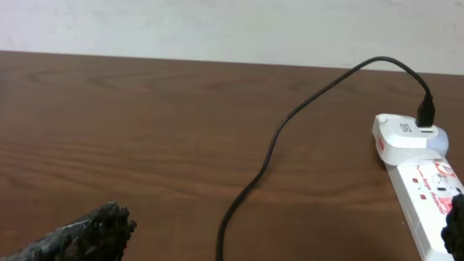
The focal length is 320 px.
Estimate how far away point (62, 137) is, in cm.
39.9
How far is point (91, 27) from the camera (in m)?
0.596
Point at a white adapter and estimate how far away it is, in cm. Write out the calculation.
Pixel: (412, 146)
Edge pixels: (399, 198), (455, 175)
Apparent span = √((455 − 399)² + (198 − 175)²) = 61 px
True span ≈ 6.3 cm
Distance from the camera = focal length × true span / apparent span = 320 × 6.3 / 61 = 33.0 cm
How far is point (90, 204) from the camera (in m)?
0.308
